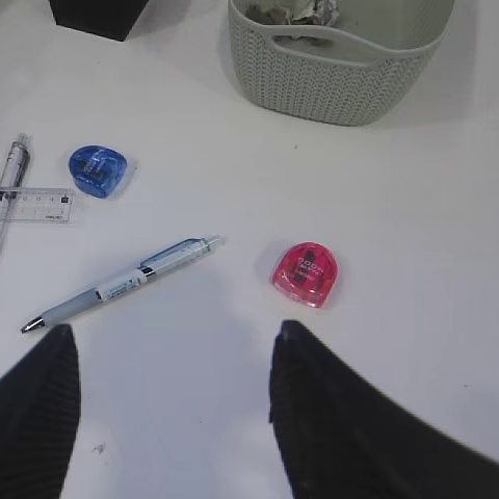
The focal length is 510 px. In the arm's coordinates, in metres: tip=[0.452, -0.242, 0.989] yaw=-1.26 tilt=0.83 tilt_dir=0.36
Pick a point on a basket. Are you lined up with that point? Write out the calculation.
Basket: pixel (344, 80)
Going straight down, the gripper lands at: (187, 406)
Gap right in the image ≈ 0.115 m
Gap up in the image ≈ 0.209 m
Image right, in the arm's axes = (cos(yaw), sin(yaw)) = (cos(-1.26), sin(-1.26)) = (0.306, -0.952)
Image up, in the arm's axes = (-sin(yaw), cos(yaw)) = (0.952, 0.306)
Move = gap right × image right + gap up × image up = 0.115 × (0.306, -0.952) + 0.209 × (0.952, 0.306) = (0.234, -0.046) m
Target = tip + move = (0.452, -0.242) + (0.234, -0.046) = (0.686, -0.288) m
Length of the move = √(0.234² + (-0.046)²) = 0.238 m
Lined up (within 0.02 m)? 0.238 ≥ 0.02, so no
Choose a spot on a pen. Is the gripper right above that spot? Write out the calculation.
Pen: pixel (189, 250)
Going straight down, the gripper lands at: (187, 406)
Gap right in the image ≈ 0.005 m
Gap up in the image ≈ 0.103 m
Image right, in the arm's axes = (cos(yaw), sin(yaw)) = (cos(-1.26), sin(-1.26)) = (0.306, -0.952)
Image up, in the arm's axes = (-sin(yaw), cos(yaw)) = (0.952, 0.306)
Move = gap right × image right + gap up × image up = 0.005 × (0.306, -0.952) + 0.103 × (0.952, 0.306) = (0.100, 0.027) m
Target = tip + move = (0.452, -0.242) + (0.100, 0.027) = (0.552, -0.215) m
Length of the move = √(0.100² + 0.027²) = 0.104 m
Lined up (within 0.02 m)? 0.104 ≥ 0.02, so no
